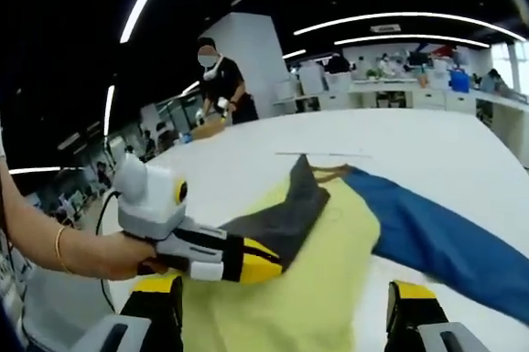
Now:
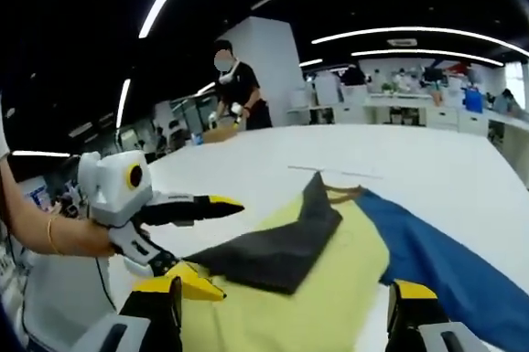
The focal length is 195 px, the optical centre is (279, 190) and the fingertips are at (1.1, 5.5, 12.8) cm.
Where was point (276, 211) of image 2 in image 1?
[264, 195]
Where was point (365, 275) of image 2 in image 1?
[357, 248]
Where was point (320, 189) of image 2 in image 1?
[307, 170]
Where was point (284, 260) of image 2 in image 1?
[273, 240]
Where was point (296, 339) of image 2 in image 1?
[292, 318]
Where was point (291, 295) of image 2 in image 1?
[283, 273]
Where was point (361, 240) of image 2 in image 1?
[350, 215]
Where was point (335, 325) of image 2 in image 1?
[330, 301]
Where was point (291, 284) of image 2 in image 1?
[282, 263]
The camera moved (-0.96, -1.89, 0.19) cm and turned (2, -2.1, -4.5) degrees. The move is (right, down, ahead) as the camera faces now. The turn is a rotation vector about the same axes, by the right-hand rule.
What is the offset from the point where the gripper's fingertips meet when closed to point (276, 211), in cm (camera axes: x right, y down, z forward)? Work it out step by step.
Same point in image 1: (264, 195)
Lens distortion: small
With the camera's turn undone = (264, 195) rotated by (-2, 2.1, 4.5) degrees = (271, 201)
Shift in y = 201 − 211 = -10 px
Pixels from centre = 201 − 190 = 11 px
Depth = (focal length × move down − pixels from centre × move ahead) ÷ shift = (195 × (-1.89) − 11 × 0.19) ÷ (-10) = (-368.55 − 2.09) ÷ (-10) = -370.64 ÷ (-10) = 37.1 cm
Right of the camera = (x − centre x) × depth ÷ focal length = (276 − 279) × 37.1 ÷ 195 = -0.6 cm
Down from the camera = (y − centre y) × depth ÷ focal length = (211 − 190) × 37.1 ÷ 195 = 4.0 cm
From the fingertips = (right, down, depth) − fingertips = (-0.6, 4.0, 37.1) − (1.1, 5.5, 12.8) = (-1.7, -1.5, 24.3) cm
Is that point where the fingertips would close? no
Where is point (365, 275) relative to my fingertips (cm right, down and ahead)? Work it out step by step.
Same point in image 1: (357, 248)
Lens distortion: too large to triangulate
Depth by eye ≈ 19.4 cm
Right of the camera ≈ 9.9 cm
Down from the camera ≈ 9.9 cm
From the fingertips = (right, down, depth) − fingertips = (9.9, 9.9, 19.4) − (1.1, 5.5, 12.8) = (8.8, 4.4, 6.6) cm
Is that point where the fingertips would close? no
